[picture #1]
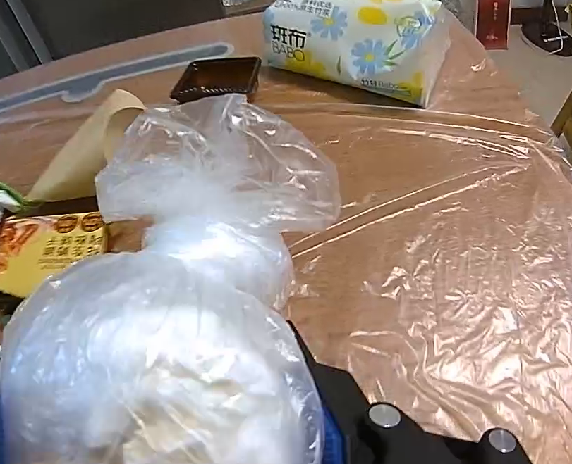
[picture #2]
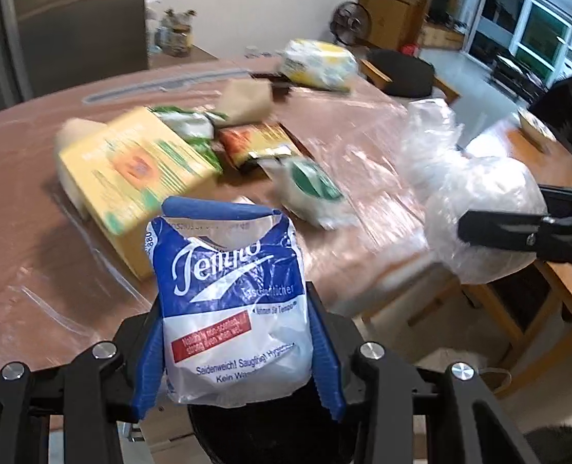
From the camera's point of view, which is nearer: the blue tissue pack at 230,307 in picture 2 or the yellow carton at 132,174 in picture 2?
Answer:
The blue tissue pack
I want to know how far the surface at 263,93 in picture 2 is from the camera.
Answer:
12.7 inches
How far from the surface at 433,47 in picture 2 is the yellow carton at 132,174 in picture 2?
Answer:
209.1 inches
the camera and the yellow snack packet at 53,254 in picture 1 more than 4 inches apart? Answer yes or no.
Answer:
Yes
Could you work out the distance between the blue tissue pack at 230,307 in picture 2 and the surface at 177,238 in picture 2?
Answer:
1.2 inches
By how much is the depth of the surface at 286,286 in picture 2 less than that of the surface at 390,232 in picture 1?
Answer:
4.7 inches
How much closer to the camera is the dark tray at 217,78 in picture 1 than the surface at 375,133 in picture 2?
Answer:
4.2 inches
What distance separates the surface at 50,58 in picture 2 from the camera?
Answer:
23.8 inches
